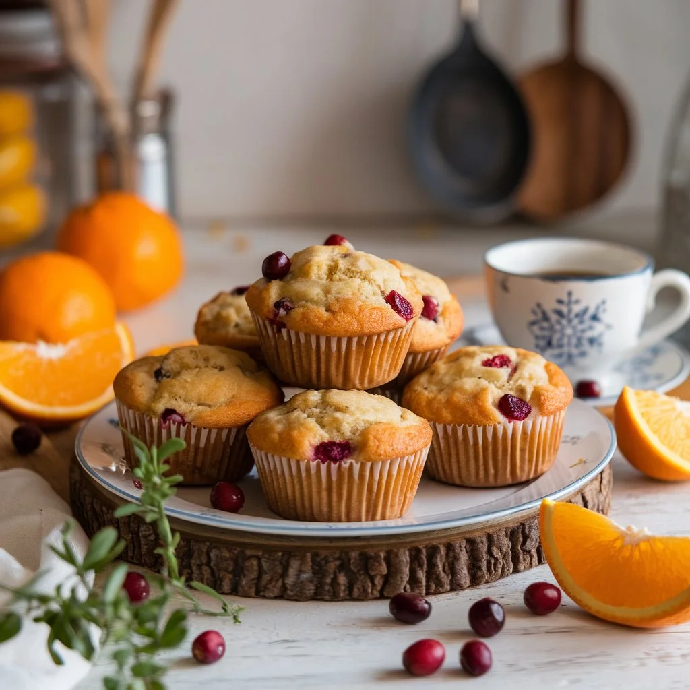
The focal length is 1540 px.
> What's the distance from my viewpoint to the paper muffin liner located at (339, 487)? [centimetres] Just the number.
62.3
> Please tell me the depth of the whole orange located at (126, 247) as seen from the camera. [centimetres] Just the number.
98.1
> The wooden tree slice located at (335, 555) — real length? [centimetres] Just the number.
20.6
